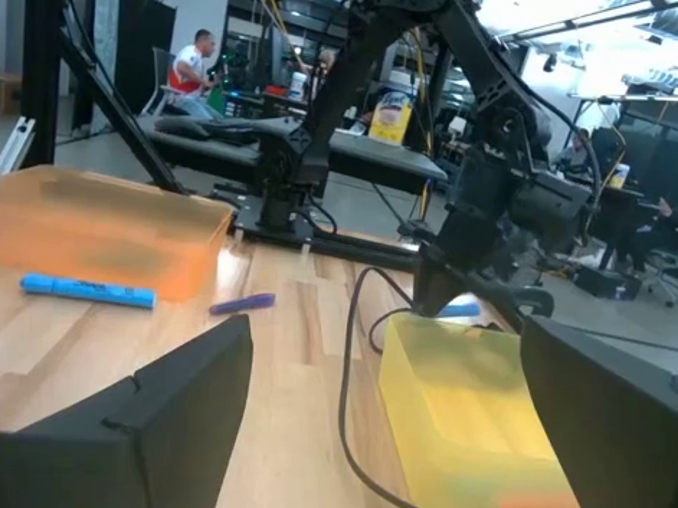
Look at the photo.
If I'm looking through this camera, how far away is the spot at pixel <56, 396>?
About 33.1 cm from the camera.

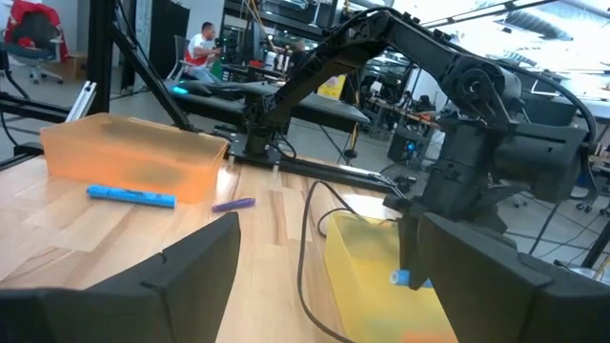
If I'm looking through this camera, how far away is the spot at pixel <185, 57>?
About 476.9 cm from the camera.

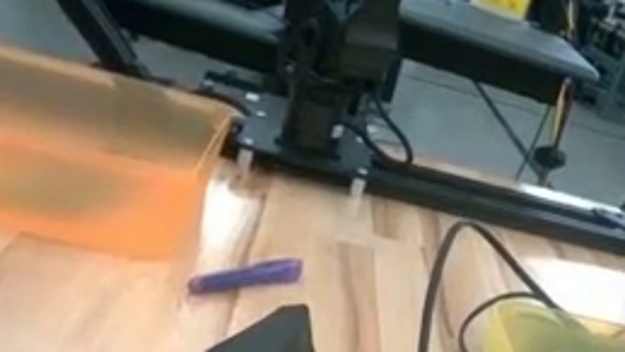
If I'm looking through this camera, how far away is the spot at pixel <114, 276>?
About 50.8 cm from the camera.

